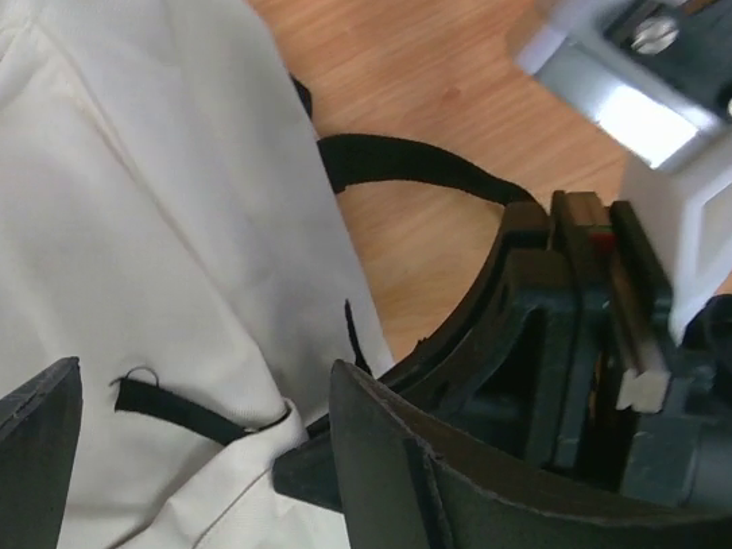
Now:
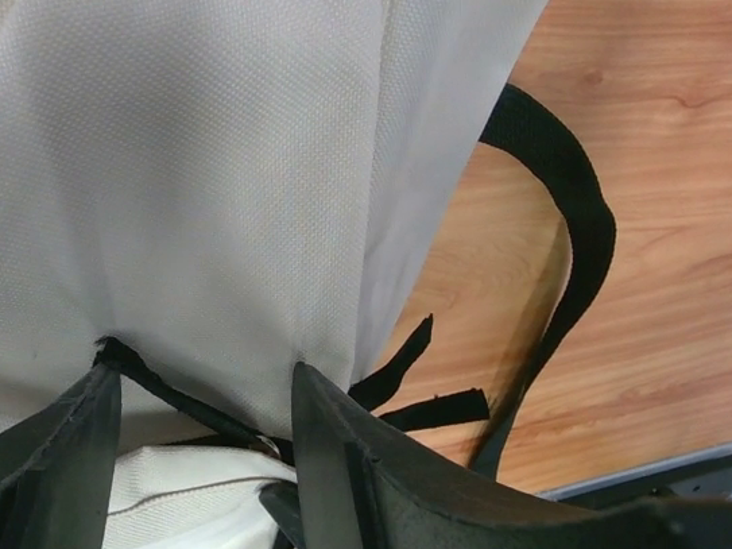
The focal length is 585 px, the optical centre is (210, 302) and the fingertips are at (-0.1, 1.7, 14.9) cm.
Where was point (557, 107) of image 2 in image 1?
[433, 128]
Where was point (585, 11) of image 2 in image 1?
[408, 60]
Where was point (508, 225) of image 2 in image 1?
[465, 229]
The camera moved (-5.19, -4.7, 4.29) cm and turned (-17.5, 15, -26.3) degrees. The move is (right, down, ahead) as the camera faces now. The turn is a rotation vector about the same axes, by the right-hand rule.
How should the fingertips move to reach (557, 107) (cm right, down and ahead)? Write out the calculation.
In image 1: (433, 128)
Lens distortion: small
With the camera's turn undone = (433, 128) rotated by (17.5, -15, 26.3) degrees = (385, 32)
Disparity in x = 385 - 557 = -172 px
Pixels from centre = 385 - 210 = 175 px
Depth = (focal length * move right - pixels from centre * move ahead) / disparity = (585 * (-5.19) - 175 * 4.29) / (-172) = (-3036.15 - 750.75) / (-172) = -3786.9 / (-172) = 22.0 cm
Right of the camera: about 13.2 cm
Down from the camera: about -7.4 cm
Offset = (right, down, depth) - fingertips = (13.2, -7.4, 22.0) - (-0.1, 1.7, 14.9) = (13.3, -9.1, 7.1) cm
If I closed now, would that point be between the fingertips? no
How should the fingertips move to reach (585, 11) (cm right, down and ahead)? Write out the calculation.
In image 1: (408, 60)
Lens distortion: small
With the camera's turn undone = (408, 60) rotated by (17.5, -15, 26.3) degrees = (404, -52)
Disparity in x = 404 - 585 = -181 px
Pixels from centre = 404 - 210 = 194 px
Depth = (focal length * move right - pixels from centre * move ahead) / disparity = (585 * (-5.19) - 194 * 4.29) / (-181) = (-3036.15 - 832.26) / (-181) = -3868.41 / (-181) = 21.4 cm
Right of the camera: about 14.0 cm
Down from the camera: about -10.8 cm
Offset = (right, down, depth) - fingertips = (14.0, -10.8, 21.4) - (-0.1, 1.7, 14.9) = (14.1, -12.5, 6.5) cm
If I closed now, would that point be between the fingertips? no
